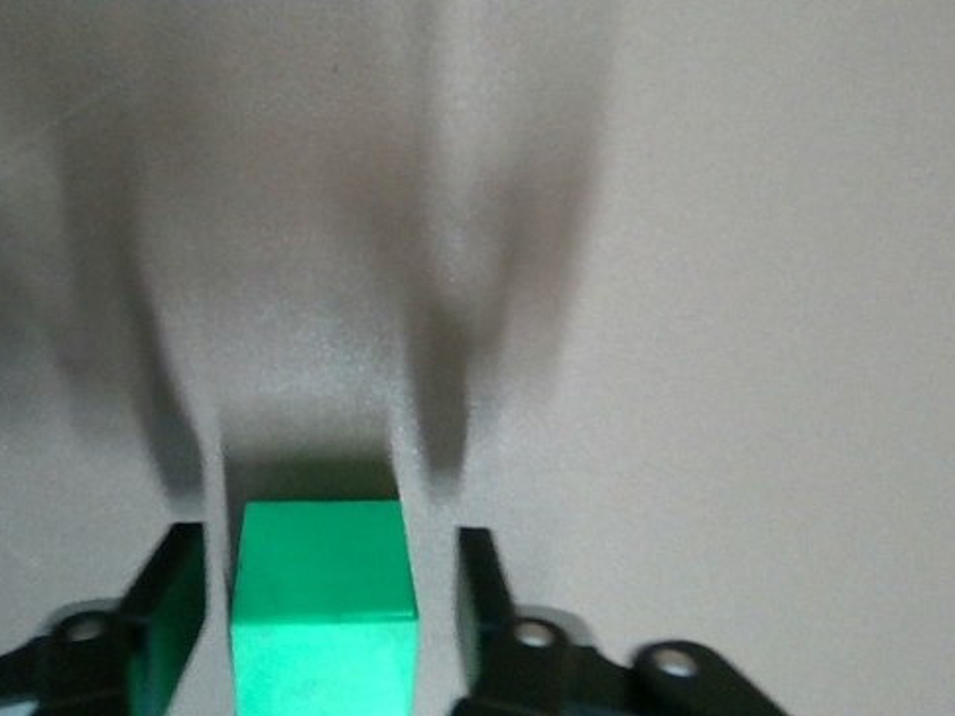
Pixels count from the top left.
- Is the gap between the fingertips and the green cube @ <325, 620> smaller than 1.8 cm? Answer yes or no.
= No.
